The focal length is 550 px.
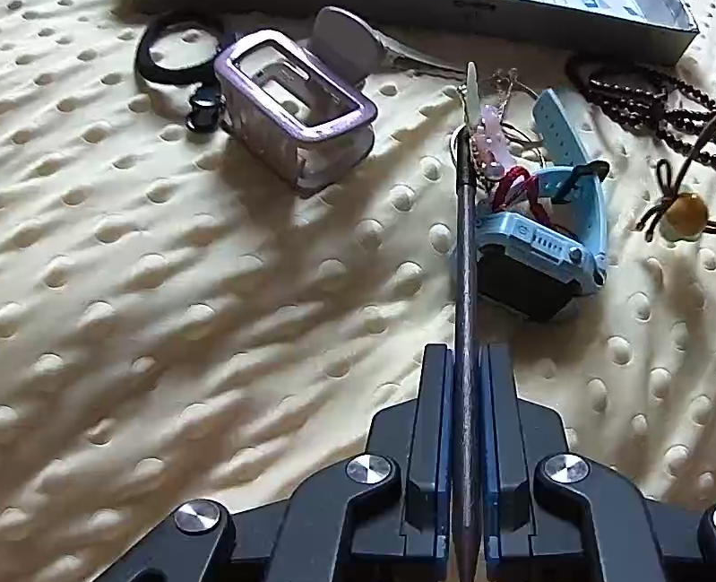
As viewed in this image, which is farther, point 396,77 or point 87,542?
point 396,77

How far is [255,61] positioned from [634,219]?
0.174m

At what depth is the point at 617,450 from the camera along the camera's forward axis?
16.9 centimetres

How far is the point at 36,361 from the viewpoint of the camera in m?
0.143

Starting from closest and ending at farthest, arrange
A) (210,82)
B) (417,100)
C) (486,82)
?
(210,82), (417,100), (486,82)

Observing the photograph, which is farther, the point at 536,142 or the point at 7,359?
the point at 536,142

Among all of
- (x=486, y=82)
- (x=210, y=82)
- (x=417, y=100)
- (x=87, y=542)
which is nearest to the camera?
(x=87, y=542)

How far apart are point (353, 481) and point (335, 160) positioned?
13.2cm

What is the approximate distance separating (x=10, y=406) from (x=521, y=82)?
0.267 meters

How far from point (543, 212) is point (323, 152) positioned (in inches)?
3.80

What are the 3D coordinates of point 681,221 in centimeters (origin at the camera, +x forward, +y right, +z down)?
(18.9, 12.7, -2.5)

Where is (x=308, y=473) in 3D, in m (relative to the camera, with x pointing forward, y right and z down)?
(0.156, -0.016, 0.053)

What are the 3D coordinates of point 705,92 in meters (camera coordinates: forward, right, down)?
(0.277, 0.214, -0.121)

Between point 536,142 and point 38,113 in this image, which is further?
point 536,142

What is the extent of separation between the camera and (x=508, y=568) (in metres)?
0.064

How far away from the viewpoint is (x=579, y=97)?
0.865ft

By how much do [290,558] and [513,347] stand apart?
14.3cm

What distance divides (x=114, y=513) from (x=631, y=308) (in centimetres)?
19.3

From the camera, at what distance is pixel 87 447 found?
146 millimetres

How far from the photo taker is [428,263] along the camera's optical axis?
0.202 m

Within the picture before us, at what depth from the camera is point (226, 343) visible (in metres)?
0.169

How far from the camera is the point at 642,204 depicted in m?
0.225

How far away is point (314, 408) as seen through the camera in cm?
16.9
